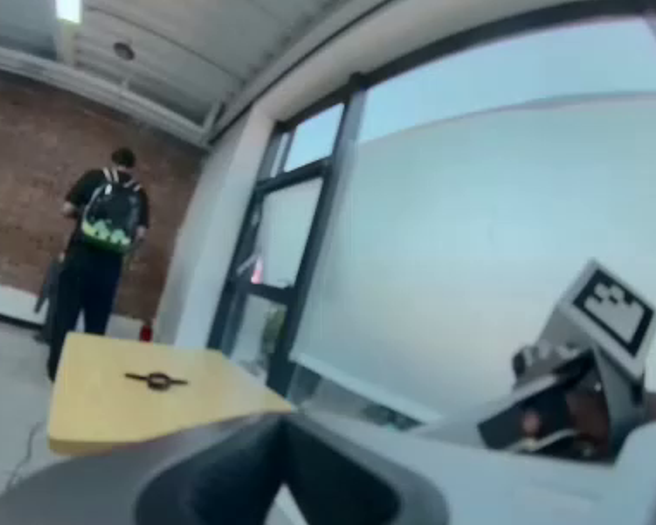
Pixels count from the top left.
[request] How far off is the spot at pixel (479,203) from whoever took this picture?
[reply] 95.8 cm
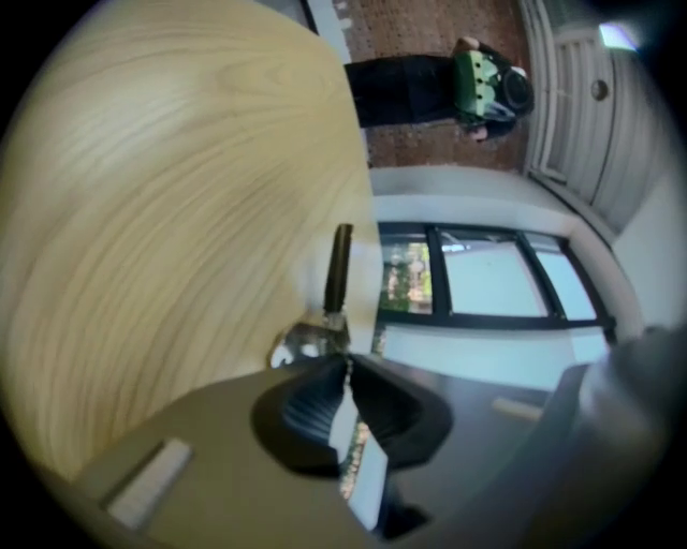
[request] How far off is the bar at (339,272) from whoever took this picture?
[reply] 14.3 cm
